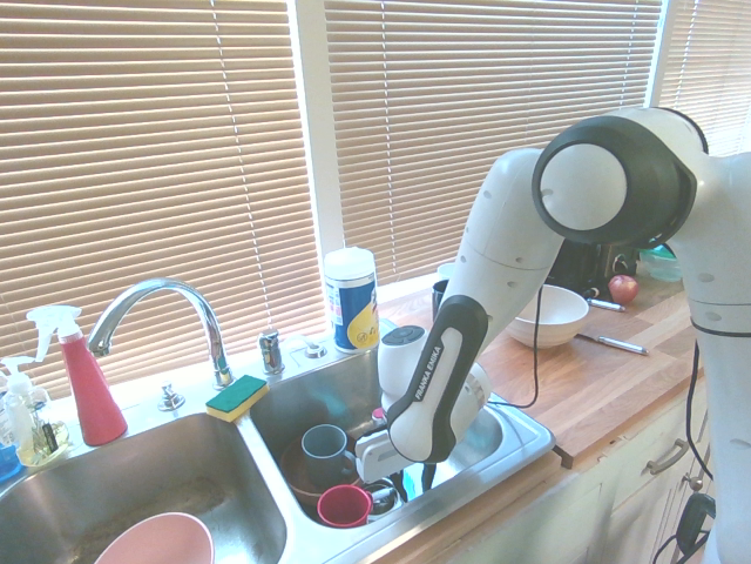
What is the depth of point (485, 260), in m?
0.528
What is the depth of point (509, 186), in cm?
49.2
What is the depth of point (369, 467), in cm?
75.8
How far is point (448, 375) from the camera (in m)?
0.560
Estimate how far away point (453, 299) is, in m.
0.543
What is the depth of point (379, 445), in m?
0.755
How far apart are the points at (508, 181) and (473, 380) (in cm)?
30.1
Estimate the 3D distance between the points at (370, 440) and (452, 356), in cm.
28.7
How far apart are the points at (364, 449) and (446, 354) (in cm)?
28.9
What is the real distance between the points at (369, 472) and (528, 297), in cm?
40.8
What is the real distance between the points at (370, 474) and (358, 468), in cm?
2.2
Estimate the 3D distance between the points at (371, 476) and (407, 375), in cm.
19.9
